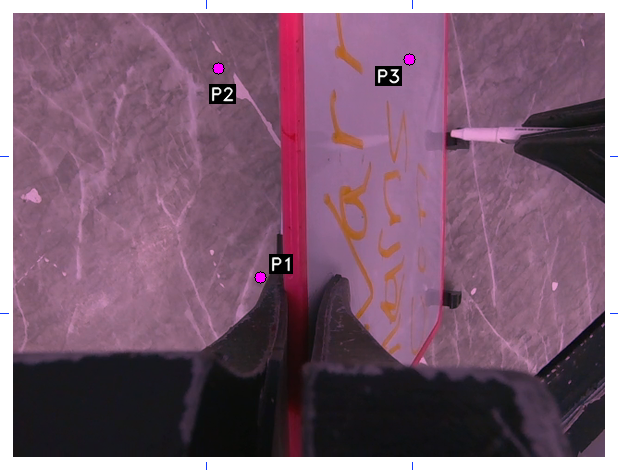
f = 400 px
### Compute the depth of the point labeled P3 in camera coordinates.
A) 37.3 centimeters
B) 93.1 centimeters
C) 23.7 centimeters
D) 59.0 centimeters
C) 23.7 centimeters

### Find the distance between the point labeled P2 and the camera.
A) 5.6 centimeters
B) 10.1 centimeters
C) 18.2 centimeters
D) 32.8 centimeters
D) 32.8 centimeters

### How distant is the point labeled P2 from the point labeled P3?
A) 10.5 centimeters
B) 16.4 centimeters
B) 16.4 centimeters

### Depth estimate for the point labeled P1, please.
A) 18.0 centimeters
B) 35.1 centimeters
B) 35.1 centimeters

